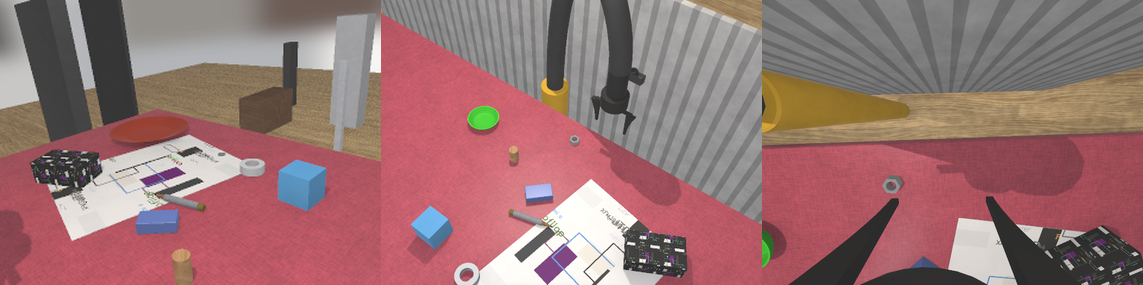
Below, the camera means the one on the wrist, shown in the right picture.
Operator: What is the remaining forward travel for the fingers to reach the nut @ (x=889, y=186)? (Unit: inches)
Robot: The nut @ (x=889, y=186) is 3.8 inches ahead.
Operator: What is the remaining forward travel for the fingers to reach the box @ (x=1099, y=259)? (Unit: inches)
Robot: The box @ (x=1099, y=259) is 2.8 inches ahead.
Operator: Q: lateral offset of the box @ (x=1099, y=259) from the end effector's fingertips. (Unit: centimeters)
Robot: About 26.5 centimeters right.
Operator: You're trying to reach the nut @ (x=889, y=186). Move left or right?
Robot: My answer: left.
